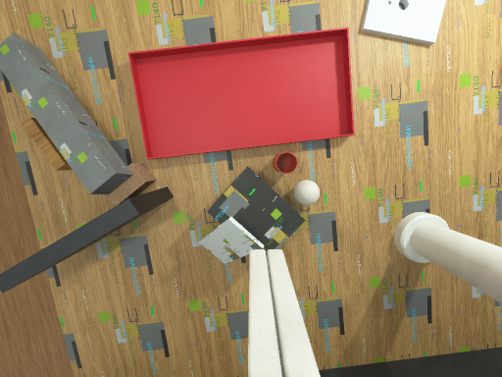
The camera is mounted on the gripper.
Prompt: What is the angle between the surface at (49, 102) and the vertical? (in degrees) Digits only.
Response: 80

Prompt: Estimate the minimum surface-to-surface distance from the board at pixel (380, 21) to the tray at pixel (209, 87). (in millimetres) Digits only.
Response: 29

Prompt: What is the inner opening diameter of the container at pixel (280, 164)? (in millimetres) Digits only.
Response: 31

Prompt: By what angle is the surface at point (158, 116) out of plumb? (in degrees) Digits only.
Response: 90

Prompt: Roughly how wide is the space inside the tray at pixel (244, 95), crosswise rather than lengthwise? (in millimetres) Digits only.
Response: 159

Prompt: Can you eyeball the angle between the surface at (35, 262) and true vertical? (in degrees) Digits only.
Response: 90

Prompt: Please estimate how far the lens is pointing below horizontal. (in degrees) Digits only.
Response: 83

